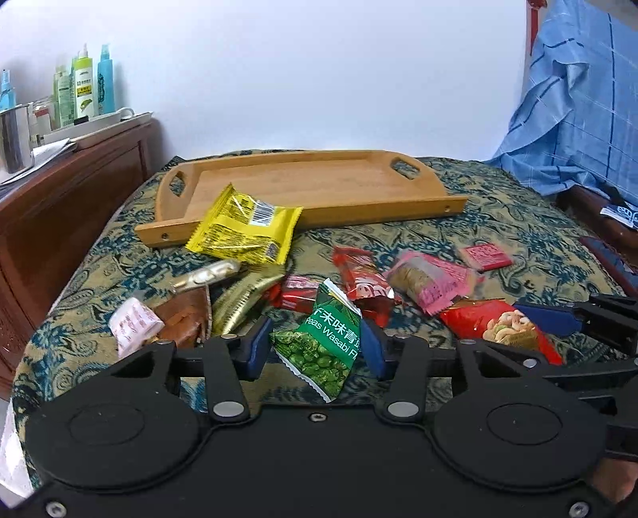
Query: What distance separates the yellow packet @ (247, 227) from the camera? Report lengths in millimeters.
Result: It's 255 mm away.
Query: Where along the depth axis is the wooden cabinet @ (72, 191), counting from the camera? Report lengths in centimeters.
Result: Depth: 29.2 cm.
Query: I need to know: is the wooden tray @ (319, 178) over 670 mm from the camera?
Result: no
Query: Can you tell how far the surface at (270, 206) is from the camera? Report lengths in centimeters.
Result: About 26.6 cm from the camera.
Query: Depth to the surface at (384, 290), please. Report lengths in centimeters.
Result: The surface at (384, 290) sits about 19.5 cm away.
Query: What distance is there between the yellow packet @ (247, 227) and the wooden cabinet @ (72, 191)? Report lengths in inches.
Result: Looks like 10.9 in.
